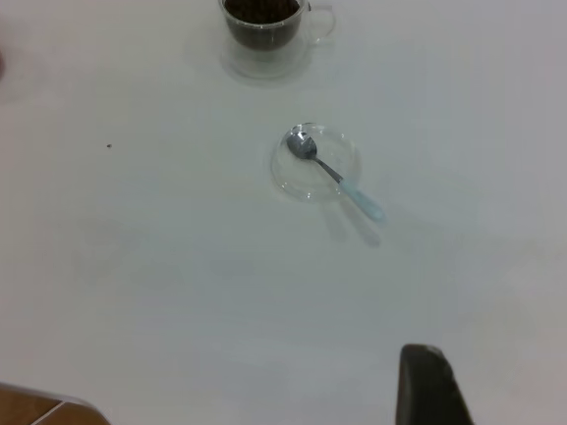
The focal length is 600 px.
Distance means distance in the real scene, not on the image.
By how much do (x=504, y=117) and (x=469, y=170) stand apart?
0.080 m

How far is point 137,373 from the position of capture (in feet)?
1.525

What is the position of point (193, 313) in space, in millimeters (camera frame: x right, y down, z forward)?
(-75, 84, 492)

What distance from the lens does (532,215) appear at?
1.794ft

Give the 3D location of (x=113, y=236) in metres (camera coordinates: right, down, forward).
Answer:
(-0.150, 0.021, 0.530)

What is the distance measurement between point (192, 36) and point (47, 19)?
164 millimetres

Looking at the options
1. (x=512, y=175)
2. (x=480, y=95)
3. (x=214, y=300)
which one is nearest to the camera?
(x=214, y=300)

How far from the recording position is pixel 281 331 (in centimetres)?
48.5

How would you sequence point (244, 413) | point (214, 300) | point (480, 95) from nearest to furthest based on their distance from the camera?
1. point (244, 413)
2. point (214, 300)
3. point (480, 95)

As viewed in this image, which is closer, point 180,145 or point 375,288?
point 375,288

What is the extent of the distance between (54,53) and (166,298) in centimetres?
32.1

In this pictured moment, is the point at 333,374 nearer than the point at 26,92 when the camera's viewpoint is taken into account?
Yes

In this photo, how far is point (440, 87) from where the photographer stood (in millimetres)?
629

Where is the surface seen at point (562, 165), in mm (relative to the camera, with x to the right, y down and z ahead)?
(266, -45, 577)

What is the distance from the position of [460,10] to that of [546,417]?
0.454 m

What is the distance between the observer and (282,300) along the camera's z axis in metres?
0.499

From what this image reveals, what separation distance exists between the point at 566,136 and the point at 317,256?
282 millimetres

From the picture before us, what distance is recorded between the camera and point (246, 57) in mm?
649

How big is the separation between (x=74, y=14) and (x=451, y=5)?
42.8cm

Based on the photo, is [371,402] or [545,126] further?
[545,126]

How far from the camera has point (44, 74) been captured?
0.632 meters

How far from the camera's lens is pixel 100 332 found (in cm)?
48.2

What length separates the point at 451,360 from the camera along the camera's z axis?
18.67 inches
